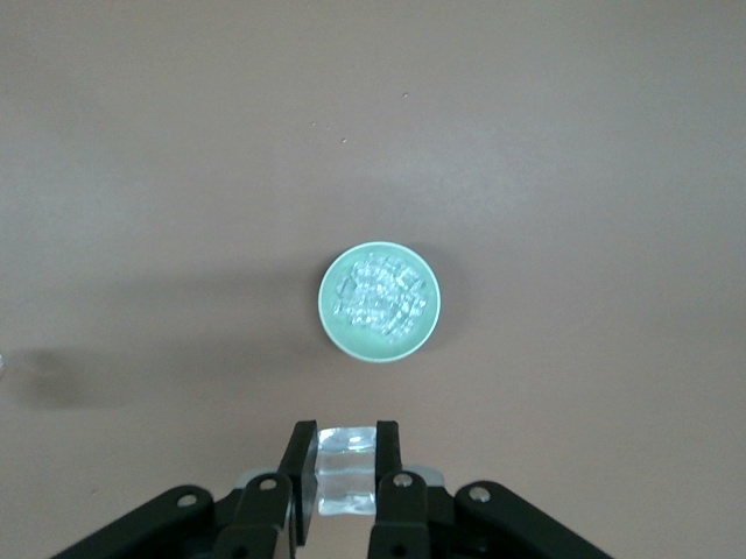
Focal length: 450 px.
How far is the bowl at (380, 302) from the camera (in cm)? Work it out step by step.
True size ≈ 13.9 cm
Edge pixels: (318, 302), (440, 302)
Apparent size = 440 - 318 = 122 px
Distance = focal length × true size / apparent size = 450 × 13.9 / 122 = 51.3 cm
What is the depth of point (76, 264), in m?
0.55
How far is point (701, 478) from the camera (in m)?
0.58
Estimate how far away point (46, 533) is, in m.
0.61
